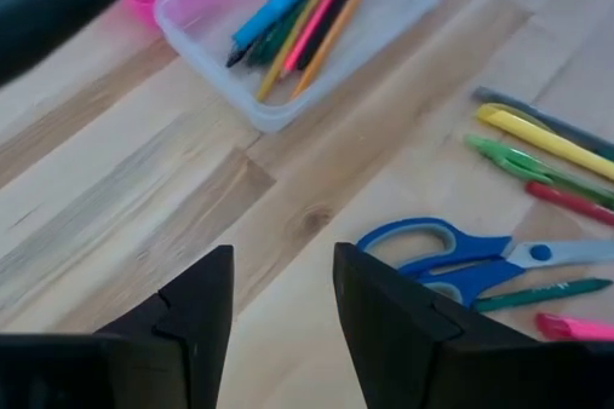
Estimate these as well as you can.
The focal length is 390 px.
Question: With the orange pencil seen at (x=348, y=11) as the goal, is the required motion of the green marker seen at (x=563, y=289) to the left or to the right in the image?
Answer: left

Question: From the gripper's fingertips, is the blue pen seen at (x=267, y=19) at most 20 cm away in a straight line?
Answer: no

Question: If the gripper has to avoid the green marker seen at (x=563, y=289), which way should it move vertically in the image, up or down?
Answer: up

